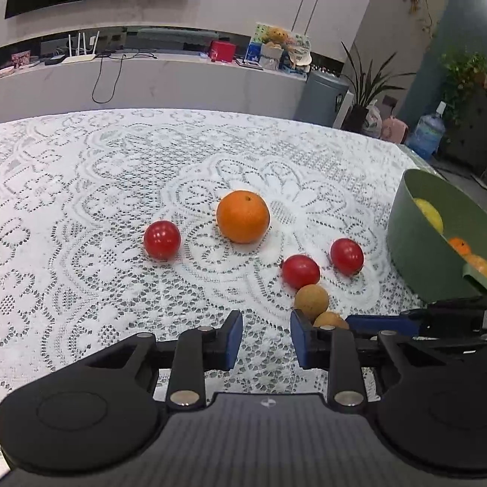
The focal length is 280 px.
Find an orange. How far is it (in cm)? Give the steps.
Location: (242, 214)
Opposite edges: (216, 217), (269, 217)
Span in pixels = 269 - 216 = 53 px
Actual span: about 4.6 cm
Depth = focal length * actual span / span in pixels = 280 * 4.6 / 53 = 24.3 cm
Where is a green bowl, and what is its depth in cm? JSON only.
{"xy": [427, 262], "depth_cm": 22.7}
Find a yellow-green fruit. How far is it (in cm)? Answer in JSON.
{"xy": [429, 206], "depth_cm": 28.6}
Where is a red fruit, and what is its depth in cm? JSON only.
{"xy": [161, 237], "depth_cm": 20.2}
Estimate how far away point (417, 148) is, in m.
2.20
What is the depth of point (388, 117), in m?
2.20
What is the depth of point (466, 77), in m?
1.78
